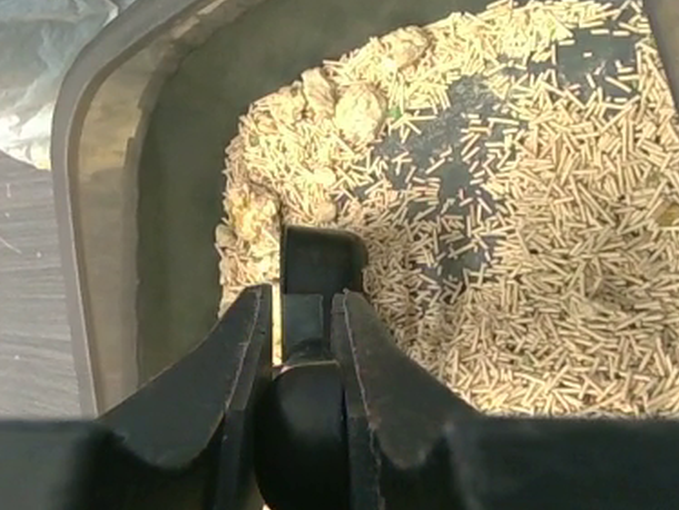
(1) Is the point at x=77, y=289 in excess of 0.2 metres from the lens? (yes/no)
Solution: yes
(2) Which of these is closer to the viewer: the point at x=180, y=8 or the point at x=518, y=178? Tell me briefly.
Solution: Closer: the point at x=180, y=8
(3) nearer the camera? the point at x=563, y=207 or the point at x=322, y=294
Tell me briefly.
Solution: Looks like the point at x=322, y=294.
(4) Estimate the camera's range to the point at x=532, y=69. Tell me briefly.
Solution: Maybe 0.251 metres.
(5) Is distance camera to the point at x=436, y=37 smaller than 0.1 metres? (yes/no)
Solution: no
